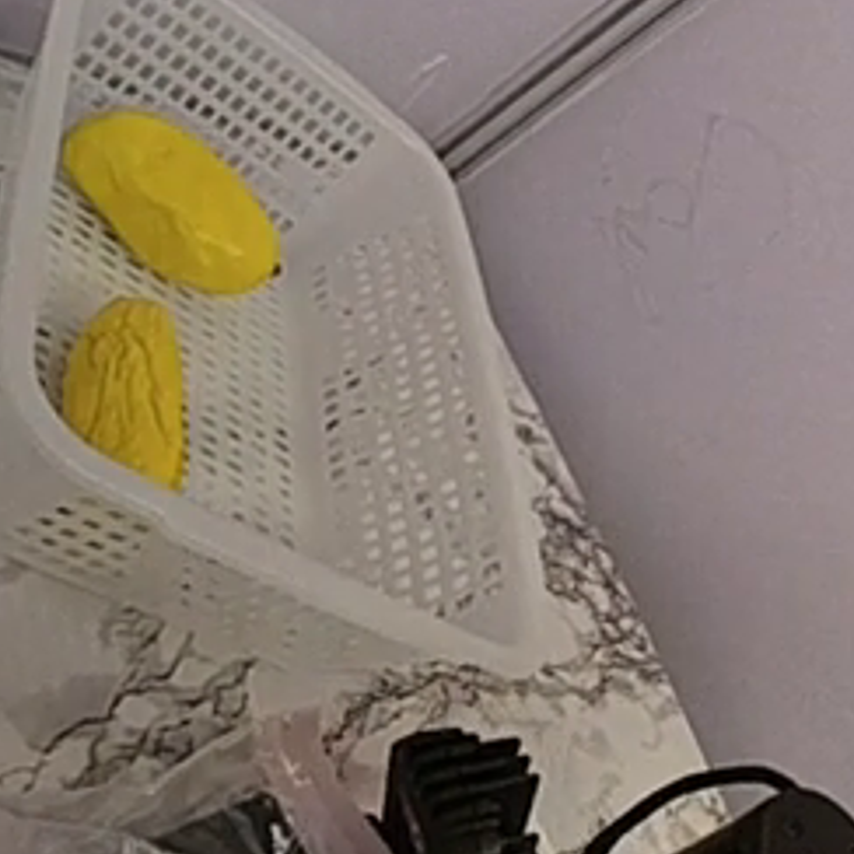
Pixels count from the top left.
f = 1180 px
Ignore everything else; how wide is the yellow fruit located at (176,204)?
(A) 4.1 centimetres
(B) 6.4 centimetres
(B) 6.4 centimetres
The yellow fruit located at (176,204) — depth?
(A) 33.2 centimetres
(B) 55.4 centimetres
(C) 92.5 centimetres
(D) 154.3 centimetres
(B) 55.4 centimetres
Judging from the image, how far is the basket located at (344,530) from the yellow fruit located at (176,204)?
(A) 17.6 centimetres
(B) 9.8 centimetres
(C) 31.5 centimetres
(A) 17.6 centimetres
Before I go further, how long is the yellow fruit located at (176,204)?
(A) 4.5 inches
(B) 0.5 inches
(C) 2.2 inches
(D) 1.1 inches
(A) 4.5 inches
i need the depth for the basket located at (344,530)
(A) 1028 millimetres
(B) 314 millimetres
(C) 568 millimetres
(C) 568 millimetres
